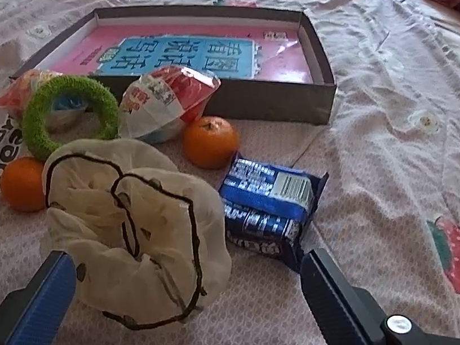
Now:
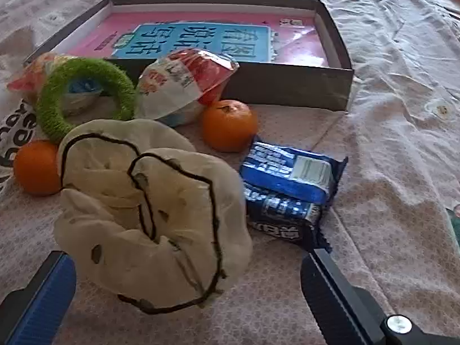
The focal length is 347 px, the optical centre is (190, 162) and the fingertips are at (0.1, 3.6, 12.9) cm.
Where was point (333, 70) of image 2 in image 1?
[315, 85]
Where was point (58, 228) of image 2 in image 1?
[44, 246]
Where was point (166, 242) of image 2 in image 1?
[148, 260]
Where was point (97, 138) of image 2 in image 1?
[81, 158]
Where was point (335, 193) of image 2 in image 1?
[315, 209]
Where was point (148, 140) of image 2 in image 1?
[130, 160]
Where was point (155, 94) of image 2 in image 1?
[138, 112]
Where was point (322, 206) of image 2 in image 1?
[301, 222]
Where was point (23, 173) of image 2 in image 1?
[10, 190]
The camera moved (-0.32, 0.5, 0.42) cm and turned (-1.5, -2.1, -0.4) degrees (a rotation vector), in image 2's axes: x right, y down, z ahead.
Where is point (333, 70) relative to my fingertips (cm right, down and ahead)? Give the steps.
Same point in image 1: (315, 85)
Lens distortion: too large to triangulate
Depth by eye: about 24.9 cm
Right of the camera: about 11.2 cm
Down from the camera: about -7.2 cm
From the fingertips = (right, down, depth) - fingertips = (11.2, -7.2, 24.9) - (0.1, 3.6, 12.9) = (11.1, -10.8, 12.0) cm
Between the fingers? no
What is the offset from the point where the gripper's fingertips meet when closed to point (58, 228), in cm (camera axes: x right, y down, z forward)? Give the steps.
Same point in image 1: (44, 246)
Lens distortion: too large to triangulate
Depth by eye: about 15.2 cm
Right of the camera: about -6.2 cm
Down from the camera: about 3.1 cm
From the fingertips = (right, down, depth) - fingertips = (-6.2, 3.1, 15.2) - (0.1, 3.6, 12.9) = (-6.3, -0.5, 2.3) cm
Between the fingers? no
